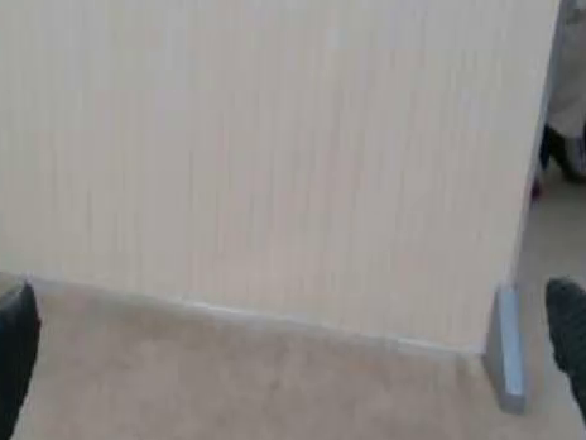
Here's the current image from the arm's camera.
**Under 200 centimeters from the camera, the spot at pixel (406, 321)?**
yes

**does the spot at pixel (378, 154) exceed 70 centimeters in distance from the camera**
yes

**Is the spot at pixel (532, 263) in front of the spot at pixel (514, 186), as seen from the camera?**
no

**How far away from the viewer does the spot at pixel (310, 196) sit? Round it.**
Looks like 106 centimeters.

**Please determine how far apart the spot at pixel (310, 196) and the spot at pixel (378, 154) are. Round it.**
roughly 13 centimeters

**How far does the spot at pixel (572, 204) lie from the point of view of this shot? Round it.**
193 centimeters.

